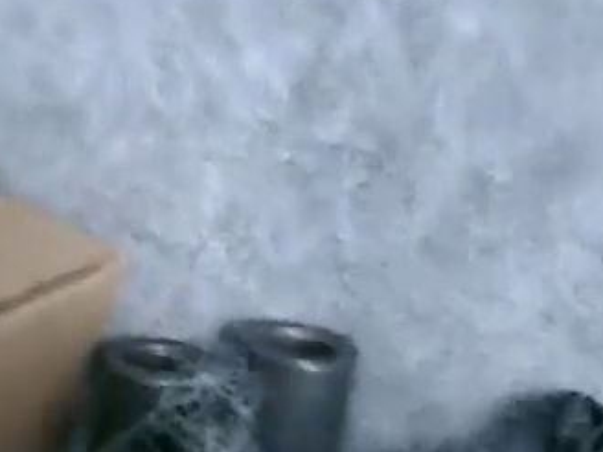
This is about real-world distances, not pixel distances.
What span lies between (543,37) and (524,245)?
3.1 cm

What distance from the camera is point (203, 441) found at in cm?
11.4

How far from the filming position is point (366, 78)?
0.13m

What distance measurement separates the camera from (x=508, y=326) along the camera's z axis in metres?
0.13

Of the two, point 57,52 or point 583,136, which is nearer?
point 583,136

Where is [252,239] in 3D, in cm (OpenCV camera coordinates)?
(-0.8, 0.2, 13.8)

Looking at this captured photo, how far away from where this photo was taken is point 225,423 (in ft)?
0.38

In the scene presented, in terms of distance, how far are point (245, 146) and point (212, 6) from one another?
2.3 cm

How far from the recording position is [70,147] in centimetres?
14.5

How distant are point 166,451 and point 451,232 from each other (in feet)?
0.18

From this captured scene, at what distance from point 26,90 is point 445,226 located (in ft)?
0.25

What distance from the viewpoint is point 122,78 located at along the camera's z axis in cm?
14.2

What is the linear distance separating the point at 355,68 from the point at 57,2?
54mm

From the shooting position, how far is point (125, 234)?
0.471 feet

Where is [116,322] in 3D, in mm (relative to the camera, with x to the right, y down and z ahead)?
(-32, 17, 145)

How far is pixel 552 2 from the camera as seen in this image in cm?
12.4

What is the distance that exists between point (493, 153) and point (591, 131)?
0.01m

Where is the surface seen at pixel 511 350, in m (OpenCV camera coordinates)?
(0.033, 0.019, 0.129)

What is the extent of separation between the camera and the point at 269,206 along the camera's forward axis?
5.39 inches
